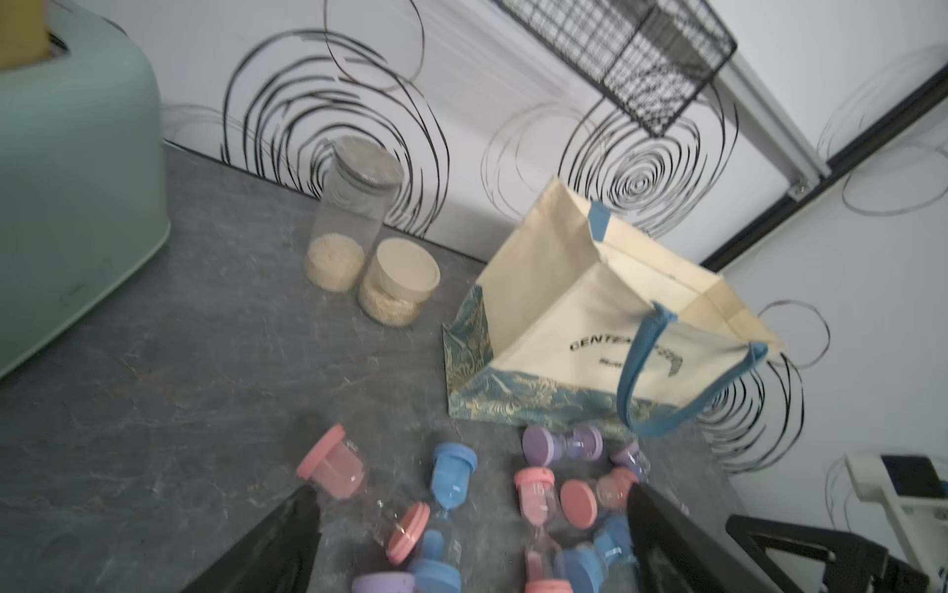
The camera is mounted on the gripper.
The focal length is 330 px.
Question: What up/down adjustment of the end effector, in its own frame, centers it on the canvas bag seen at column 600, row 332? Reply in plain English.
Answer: The TCP, moving up or down in the gripper frame to center on the canvas bag seen at column 600, row 332, needs to go 7.5cm down.

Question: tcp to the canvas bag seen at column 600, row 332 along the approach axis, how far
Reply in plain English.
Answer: The gripper's remaining advance to be level with the canvas bag seen at column 600, row 332 is 19.6cm.

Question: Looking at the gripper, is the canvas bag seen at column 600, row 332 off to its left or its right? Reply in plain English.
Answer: With the gripper as reference, the canvas bag seen at column 600, row 332 sits to the right.

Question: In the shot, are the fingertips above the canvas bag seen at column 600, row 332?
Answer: No.

